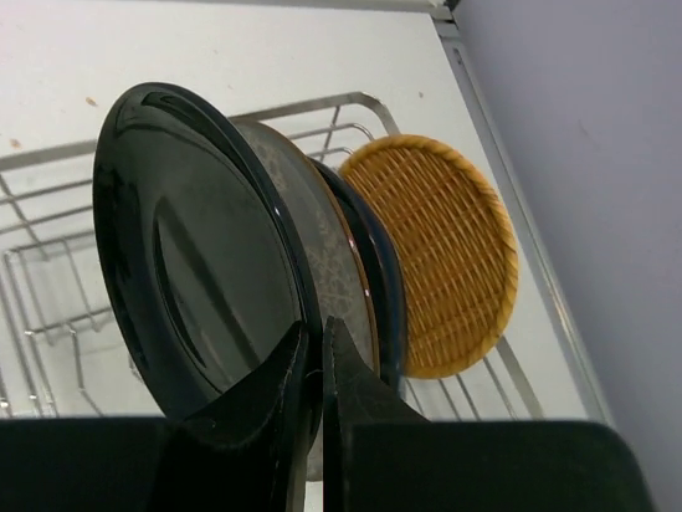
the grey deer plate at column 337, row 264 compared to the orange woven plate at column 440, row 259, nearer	the grey deer plate
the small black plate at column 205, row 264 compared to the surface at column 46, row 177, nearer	the small black plate at column 205, row 264
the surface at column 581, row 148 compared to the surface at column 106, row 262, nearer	the surface at column 106, row 262
